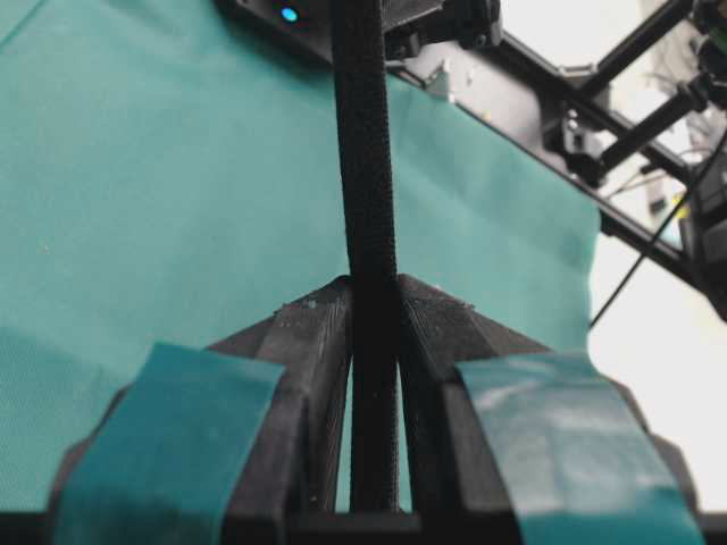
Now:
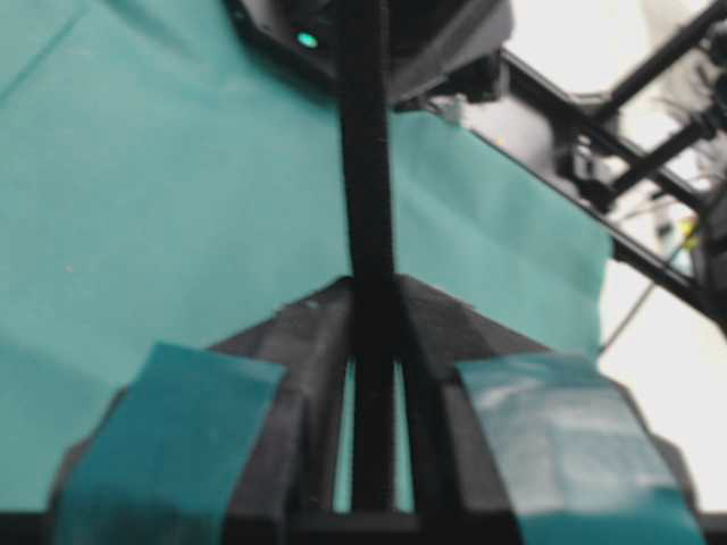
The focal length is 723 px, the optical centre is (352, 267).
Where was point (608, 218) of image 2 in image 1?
[598, 193]
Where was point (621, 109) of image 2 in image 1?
[612, 83]
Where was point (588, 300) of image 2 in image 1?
[578, 275]
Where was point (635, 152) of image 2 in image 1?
[625, 125]
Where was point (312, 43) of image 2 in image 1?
[293, 17]
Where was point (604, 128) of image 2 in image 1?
[595, 102]
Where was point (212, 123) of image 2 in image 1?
[193, 100]
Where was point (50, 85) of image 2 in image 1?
[25, 63]
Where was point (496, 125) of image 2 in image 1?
[483, 99]
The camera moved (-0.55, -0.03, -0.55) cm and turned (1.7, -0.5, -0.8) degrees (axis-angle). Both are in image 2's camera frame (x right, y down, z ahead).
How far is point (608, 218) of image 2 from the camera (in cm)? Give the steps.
Same point in image 1: (598, 193)
Lens distortion: small
Without the rotation = (598, 193) rotated by (-1.7, 0.5, 0.8) degrees = (605, 218)
Parallax in x = 605 - 608 = -3 px, too small to triangulate
Depth by eye ≈ 82.8 cm
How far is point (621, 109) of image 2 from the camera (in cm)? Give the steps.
Same point in image 1: (612, 83)
Lens distortion: small
Without the rotation = (612, 83) rotated by (-1.7, 0.5, 0.8) degrees = (620, 109)
Parallax in x = 620 - 621 = -1 px, too small to triangulate
Depth by eye ≈ 96.8 cm
